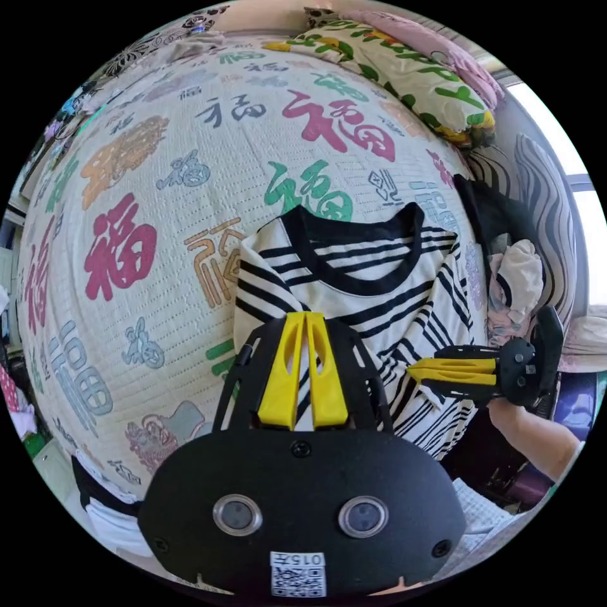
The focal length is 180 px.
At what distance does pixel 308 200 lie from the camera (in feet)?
0.52

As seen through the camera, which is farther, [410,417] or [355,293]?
[410,417]

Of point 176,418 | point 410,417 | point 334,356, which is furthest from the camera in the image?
point 410,417

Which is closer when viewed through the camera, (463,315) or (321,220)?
(321,220)

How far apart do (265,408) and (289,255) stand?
0.381 ft

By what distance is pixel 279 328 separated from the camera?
10.5 cm

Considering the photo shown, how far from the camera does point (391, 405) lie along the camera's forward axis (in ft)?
0.62

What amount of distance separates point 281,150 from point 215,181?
3.25 inches

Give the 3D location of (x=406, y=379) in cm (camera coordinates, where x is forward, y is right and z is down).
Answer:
(18.9, 12.5, 8.6)

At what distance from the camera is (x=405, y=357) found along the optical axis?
18.5 cm

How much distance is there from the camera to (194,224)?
0.442 feet

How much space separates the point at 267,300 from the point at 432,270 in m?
0.22

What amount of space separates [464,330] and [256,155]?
391 millimetres

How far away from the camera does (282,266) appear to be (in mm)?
145

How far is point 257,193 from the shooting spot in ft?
0.48

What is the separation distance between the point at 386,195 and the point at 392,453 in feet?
0.84

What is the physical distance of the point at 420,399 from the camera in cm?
21.3

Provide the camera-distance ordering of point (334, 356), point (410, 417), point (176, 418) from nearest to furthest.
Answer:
point (334, 356) → point (176, 418) → point (410, 417)

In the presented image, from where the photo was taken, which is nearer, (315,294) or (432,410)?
(315,294)

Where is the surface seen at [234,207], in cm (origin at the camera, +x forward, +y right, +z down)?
(14.3, -6.7, -9.7)

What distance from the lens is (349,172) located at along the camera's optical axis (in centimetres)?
17.3

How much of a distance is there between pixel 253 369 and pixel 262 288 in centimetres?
7.2

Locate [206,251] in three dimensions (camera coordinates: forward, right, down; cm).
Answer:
(13.9, -8.9, -5.2)
